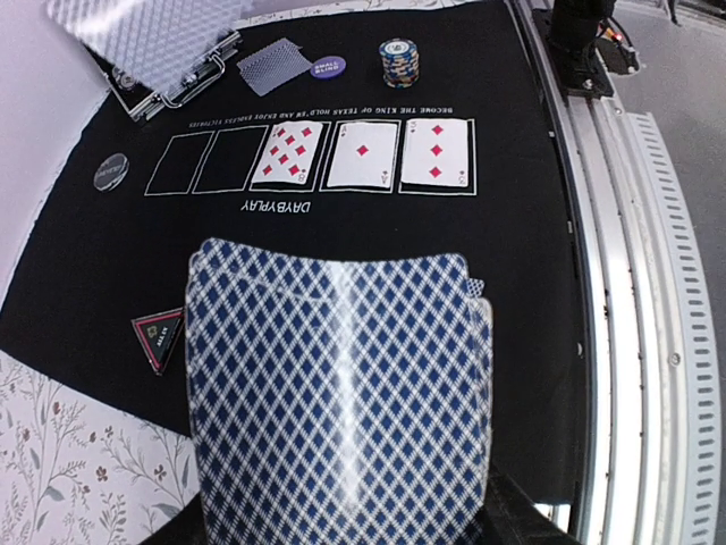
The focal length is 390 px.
Q: From the camera's point of view, is the silver button at <111, 172> more than 700 mm away?
A: Nope
Q: Give me the depth of point <665, 109>. Measure in millimeters.
A: 340 mm
Q: Do you think point <487, 401> or point <149, 164> is closer to the camera?
A: Point <487, 401>
Q: depth of point <211, 278>
Measure in millimeters.
A: 68 mm
Q: Depth reading at point <124, 92>, in millimeters?
A: 514 mm
